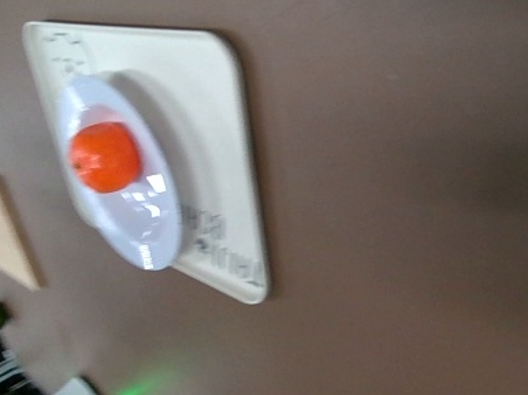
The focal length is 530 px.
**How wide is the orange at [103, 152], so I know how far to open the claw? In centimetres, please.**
6.8 cm

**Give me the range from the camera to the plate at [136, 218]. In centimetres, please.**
64.6 cm

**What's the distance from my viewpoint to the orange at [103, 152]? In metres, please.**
0.539 m

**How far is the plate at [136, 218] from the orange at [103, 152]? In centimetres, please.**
12.6 cm

